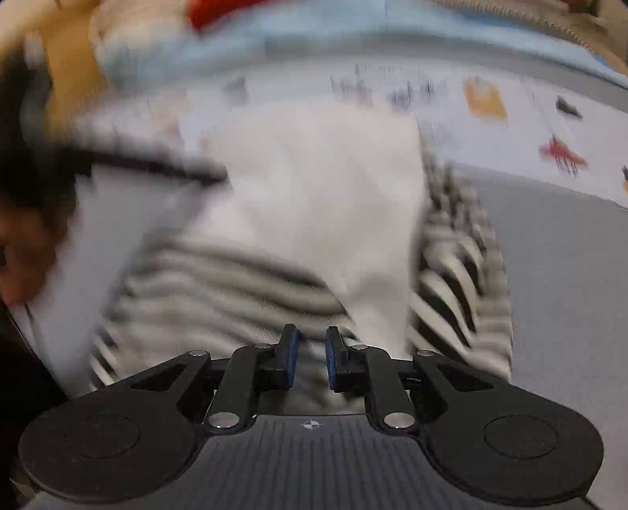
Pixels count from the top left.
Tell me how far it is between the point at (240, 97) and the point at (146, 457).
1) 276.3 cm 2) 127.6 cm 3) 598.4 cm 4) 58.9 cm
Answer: 4
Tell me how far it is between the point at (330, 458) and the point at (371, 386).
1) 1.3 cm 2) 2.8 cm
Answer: 2
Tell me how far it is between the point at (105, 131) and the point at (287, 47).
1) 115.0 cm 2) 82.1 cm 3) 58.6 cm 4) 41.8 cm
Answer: 3
